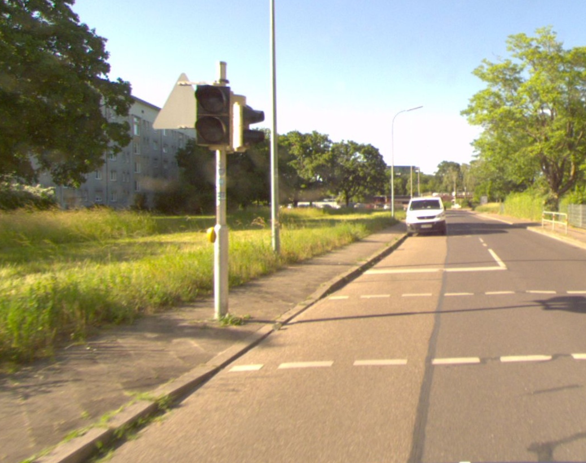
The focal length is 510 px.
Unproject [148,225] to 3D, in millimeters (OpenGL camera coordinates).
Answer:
(-5264, 294, -23923)

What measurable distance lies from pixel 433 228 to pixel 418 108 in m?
17.9

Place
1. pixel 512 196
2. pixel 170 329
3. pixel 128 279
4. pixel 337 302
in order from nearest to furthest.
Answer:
pixel 170 329
pixel 337 302
pixel 128 279
pixel 512 196

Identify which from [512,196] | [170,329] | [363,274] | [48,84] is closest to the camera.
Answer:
[170,329]

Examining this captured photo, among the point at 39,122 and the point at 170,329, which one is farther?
the point at 39,122

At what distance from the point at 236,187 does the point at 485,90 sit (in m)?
41.5

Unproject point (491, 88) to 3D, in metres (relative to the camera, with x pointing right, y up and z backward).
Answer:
(15.69, 11.47, -38.36)

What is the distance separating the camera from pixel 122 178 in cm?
7893

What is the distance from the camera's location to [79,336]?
22.9ft

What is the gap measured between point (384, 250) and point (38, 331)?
12.1m

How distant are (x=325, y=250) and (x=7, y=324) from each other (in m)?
10.4

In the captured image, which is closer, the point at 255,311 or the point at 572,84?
the point at 255,311

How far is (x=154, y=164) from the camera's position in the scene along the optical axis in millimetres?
88418

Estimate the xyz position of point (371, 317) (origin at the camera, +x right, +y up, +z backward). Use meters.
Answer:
(1.20, -1.27, -7.71)

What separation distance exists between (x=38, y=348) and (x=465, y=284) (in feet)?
22.6

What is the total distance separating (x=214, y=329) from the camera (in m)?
7.24

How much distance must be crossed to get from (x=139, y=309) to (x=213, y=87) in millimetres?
3276

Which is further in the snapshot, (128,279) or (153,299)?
(128,279)

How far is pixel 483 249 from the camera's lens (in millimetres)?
16906

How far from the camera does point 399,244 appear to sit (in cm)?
2095

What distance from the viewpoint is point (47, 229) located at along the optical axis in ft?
63.6

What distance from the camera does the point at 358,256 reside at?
52.4ft

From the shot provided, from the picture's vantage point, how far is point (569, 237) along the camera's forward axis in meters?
19.9
